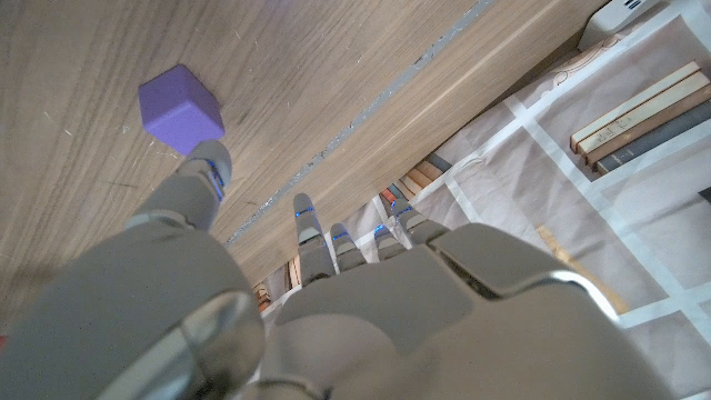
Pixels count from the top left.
Need depth of the point at (321, 93) from the camera.
Close to 0.278 m.
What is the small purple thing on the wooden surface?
It is a purple block shaped like a cube.
How far does the purple block @ (180, 108) lie from the point of view of this shot?
Around 0.179 m.
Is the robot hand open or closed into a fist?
Open
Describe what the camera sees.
A grey robotic hand with several fingers reaches over a wooden surface, with a small solid-coloured object near its thumb. Beyond the edge of the wood is a backdrop showing white shelves with some books on them.
